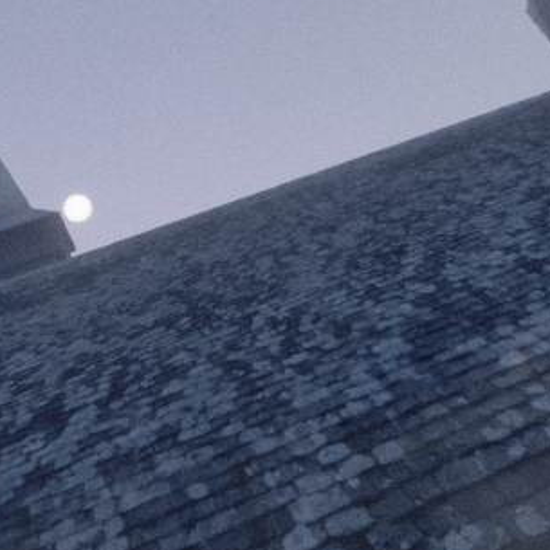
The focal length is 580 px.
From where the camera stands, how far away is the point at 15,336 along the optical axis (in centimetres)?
1027

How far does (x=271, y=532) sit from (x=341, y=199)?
25.3 ft

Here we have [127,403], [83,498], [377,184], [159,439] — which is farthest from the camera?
[377,184]

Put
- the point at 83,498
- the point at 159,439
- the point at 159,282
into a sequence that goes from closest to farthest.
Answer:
1. the point at 83,498
2. the point at 159,439
3. the point at 159,282

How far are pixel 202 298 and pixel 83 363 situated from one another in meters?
2.22

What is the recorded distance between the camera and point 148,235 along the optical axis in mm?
12680

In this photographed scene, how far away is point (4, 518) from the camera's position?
6.57 meters

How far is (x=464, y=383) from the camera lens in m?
7.20

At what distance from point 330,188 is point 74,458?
8091 millimetres

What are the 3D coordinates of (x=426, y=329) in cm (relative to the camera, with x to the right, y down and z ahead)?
(188, 62, 812)

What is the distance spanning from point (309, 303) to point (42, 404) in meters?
4.15

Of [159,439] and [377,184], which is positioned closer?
[159,439]

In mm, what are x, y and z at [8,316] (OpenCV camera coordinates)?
(-5305, 828, 11064)

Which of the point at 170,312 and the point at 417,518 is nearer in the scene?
the point at 417,518

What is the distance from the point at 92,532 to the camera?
6.24m

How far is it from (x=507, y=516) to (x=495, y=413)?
1212mm

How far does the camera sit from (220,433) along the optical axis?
713 centimetres

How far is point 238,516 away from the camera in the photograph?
20.2 feet

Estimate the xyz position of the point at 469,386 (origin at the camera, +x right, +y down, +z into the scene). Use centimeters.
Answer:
(208, 116, 715)

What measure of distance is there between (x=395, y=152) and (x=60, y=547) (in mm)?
10962

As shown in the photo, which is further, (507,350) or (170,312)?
(170,312)

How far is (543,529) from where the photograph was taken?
563 cm

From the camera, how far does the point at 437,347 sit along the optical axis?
779cm
